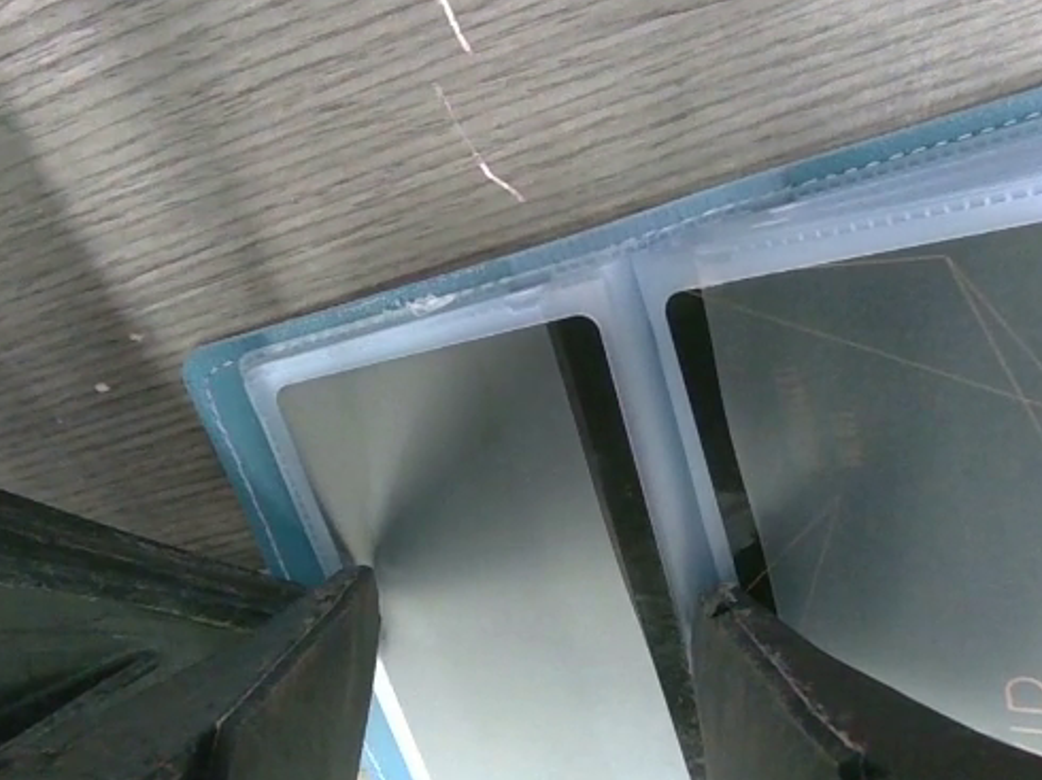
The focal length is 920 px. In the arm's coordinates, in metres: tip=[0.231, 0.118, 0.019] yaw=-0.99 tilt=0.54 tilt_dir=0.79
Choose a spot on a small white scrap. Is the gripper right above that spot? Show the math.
Small white scrap: at (445, 15)
Where the gripper would land: (532, 600)
Error right in the image ≈ -0.012 m
Error up in the image ≈ 0.087 m
Image right, in the arm's axes = (cos(yaw), sin(yaw)) = (cos(-0.99), sin(-0.99)) = (0.549, -0.836)
Image up, in the arm's axes = (-sin(yaw), cos(yaw)) = (0.836, 0.549)
Move = error right · image right + error up · image up = -0.012 · (0.549, -0.836) + 0.087 · (0.836, 0.549) = (0.066, 0.058) m
Target = tip + move = (0.231, 0.118) + (0.066, 0.058) = (0.297, 0.176) m
Length of the move = √(0.066² + 0.058²) = 0.088 m
Lined up (within 0.02 m)? 0.088 ≥ 0.02, so no
